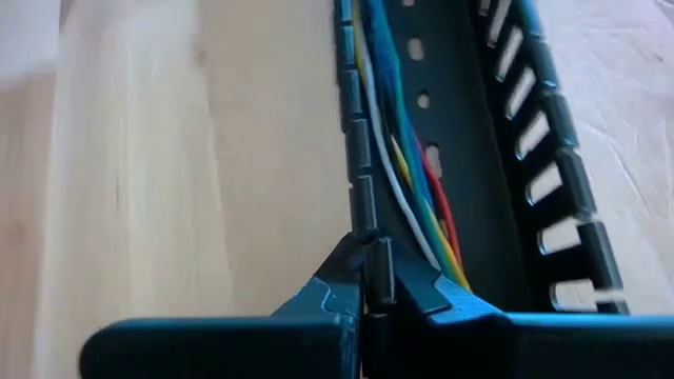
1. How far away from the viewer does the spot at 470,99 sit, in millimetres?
roughly 135 mm
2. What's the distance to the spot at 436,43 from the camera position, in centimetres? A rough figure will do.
roughly 14 cm
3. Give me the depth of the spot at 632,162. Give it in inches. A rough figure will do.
roughly 4 in
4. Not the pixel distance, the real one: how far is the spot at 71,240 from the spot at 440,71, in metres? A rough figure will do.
roughly 0.17 m
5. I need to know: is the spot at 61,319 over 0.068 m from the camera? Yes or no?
yes
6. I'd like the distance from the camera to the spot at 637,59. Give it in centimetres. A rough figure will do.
roughly 12 cm
